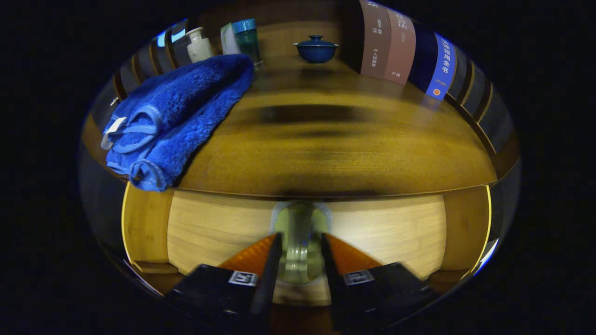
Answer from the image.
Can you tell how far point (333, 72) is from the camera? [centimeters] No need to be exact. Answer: Around 16 centimeters.
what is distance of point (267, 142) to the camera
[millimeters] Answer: Around 101 millimeters.
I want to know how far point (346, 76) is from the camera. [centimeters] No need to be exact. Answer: Around 15 centimeters.
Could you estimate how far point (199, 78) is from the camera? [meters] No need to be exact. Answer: Around 0.07 meters.
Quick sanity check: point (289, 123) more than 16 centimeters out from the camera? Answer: No.
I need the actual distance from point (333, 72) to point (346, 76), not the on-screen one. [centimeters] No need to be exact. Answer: Around 2 centimeters.
